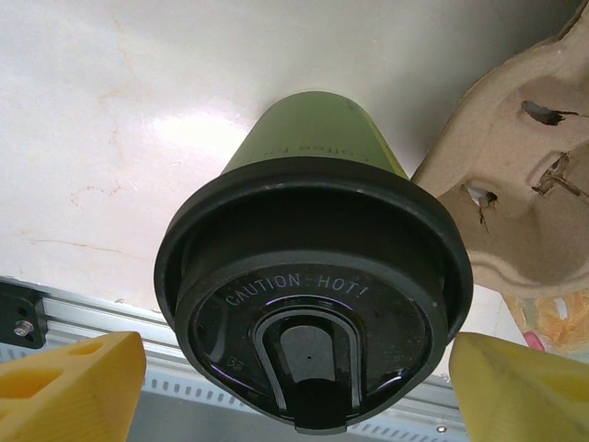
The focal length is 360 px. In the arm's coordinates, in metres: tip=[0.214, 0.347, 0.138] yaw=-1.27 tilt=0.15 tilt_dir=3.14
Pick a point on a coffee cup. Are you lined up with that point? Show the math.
Coffee cup: pixel (312, 295)
Going straight down, the gripper lands at: (298, 350)
Error right in the image ≈ 0.003 m
Error up in the image ≈ 0.021 m
Image right, in the arm's axes = (cos(yaw), sin(yaw)) = (cos(-1.27), sin(-1.27)) = (0.296, -0.955)
Image up, in the arm's axes = (-sin(yaw), cos(yaw)) = (0.955, 0.296)
Move = error right × image right + error up × image up = 0.003 × (0.296, -0.955) + 0.021 × (0.955, 0.296) = (0.021, 0.003) m
Goal = tip + move = (0.214, 0.347) + (0.021, 0.003) = (0.235, 0.350) m
Length of the move = √(0.021² + 0.003²) = 0.021 m
Lined up (within 0.02 m)? 0.021 ≥ 0.02, so no
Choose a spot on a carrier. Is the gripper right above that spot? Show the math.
Carrier: pixel (511, 165)
Going straight down, the gripper lands at: (298, 350)
Error right in the image ≈ 0.103 m
Error up in the image ≈ 0.001 m
Image right, in the arm's axes = (cos(yaw), sin(yaw)) = (cos(-1.27), sin(-1.27)) = (0.296, -0.955)
Image up, in the arm's axes = (-sin(yaw), cos(yaw)) = (0.955, 0.296)
Move = error right × image right + error up × image up = 0.103 × (0.296, -0.955) + 0.001 × (0.955, 0.296) = (0.031, -0.098) m
Goal = tip + move = (0.214, 0.347) + (0.031, -0.098) = (0.245, 0.249) m
Length of the move = √(0.031² + (-0.098)²) = 0.103 m
Lined up (within 0.02 m)? 0.103 ≥ 0.02, so no
